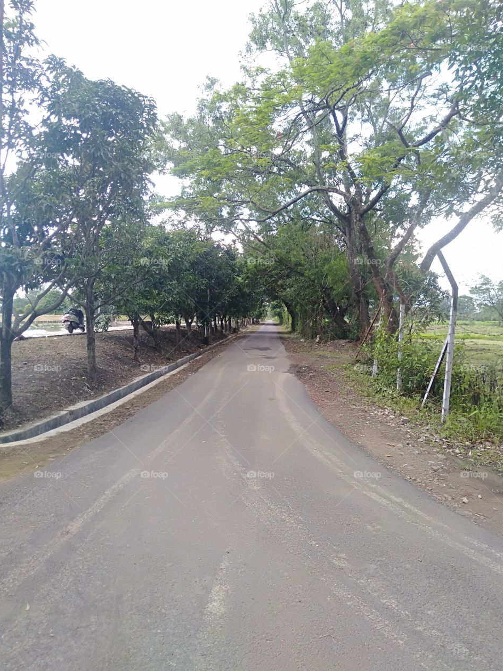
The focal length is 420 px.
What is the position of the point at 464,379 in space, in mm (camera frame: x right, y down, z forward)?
(3742, 777, 7405)

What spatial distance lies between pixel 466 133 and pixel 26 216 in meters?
7.92

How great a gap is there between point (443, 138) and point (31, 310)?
7.93m

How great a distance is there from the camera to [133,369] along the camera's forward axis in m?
13.5

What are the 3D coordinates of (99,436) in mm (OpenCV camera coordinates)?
(-2342, 1559, 6474)

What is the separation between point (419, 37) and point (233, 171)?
22.5 ft

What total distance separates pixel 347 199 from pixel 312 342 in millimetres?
13903

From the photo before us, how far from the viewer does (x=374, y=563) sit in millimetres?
3212

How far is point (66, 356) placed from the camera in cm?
1121

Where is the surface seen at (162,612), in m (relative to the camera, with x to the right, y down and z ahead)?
(-0.55, 1.73, 2.62)

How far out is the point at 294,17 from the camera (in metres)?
14.1

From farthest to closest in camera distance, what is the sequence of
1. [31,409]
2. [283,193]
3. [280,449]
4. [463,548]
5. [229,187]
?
1. [283,193]
2. [229,187]
3. [31,409]
4. [280,449]
5. [463,548]

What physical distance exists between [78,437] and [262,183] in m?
11.4

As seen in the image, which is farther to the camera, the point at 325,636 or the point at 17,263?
the point at 17,263

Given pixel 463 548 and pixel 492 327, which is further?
pixel 492 327

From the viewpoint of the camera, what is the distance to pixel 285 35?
15029mm

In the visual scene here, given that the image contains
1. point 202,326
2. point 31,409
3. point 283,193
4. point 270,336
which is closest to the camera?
point 31,409

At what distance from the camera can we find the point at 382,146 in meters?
9.88

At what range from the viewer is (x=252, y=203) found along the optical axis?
45.9 feet

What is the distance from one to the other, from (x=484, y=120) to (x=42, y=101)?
7032 mm

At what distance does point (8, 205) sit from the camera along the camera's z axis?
22.0 ft

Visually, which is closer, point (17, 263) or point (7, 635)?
point (7, 635)

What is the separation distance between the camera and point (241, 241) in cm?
2556
